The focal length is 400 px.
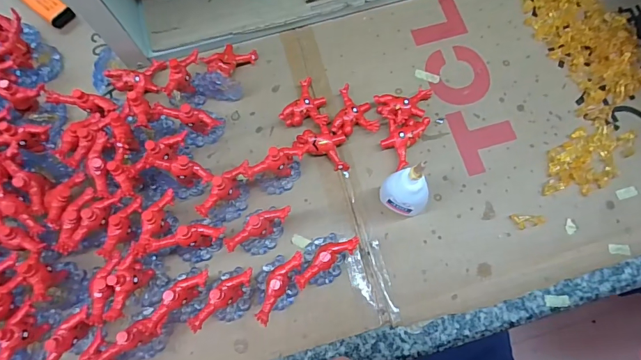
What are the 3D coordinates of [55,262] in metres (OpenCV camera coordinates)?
(-0.205, 0.064, 0.313)

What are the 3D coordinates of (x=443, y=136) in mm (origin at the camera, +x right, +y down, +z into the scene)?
(104, -37, 331)

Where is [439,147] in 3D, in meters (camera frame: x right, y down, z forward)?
(0.100, -0.027, 0.328)

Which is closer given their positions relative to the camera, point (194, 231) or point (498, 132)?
point (194, 231)

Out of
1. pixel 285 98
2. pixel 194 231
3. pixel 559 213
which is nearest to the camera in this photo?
pixel 194 231

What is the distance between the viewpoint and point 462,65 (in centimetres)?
35.1

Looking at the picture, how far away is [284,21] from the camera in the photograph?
0.360 m

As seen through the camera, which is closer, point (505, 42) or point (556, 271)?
point (556, 271)

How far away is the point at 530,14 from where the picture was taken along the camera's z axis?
0.360 m

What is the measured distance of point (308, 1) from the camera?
1.186ft

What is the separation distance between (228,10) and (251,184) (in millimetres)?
165

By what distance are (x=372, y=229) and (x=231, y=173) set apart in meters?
0.117

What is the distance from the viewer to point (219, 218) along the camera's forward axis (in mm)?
313

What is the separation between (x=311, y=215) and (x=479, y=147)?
151mm

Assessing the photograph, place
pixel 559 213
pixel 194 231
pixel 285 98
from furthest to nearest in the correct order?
pixel 285 98
pixel 559 213
pixel 194 231

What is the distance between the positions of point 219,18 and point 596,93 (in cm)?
33.4

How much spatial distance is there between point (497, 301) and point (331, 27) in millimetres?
275

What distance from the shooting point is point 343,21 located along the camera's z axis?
14.55 inches

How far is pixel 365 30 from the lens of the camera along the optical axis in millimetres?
366

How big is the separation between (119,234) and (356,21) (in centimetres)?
27.0

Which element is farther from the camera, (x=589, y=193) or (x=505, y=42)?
(x=505, y=42)

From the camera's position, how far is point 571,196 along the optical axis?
1.011ft

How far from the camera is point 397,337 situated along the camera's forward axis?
0.292m
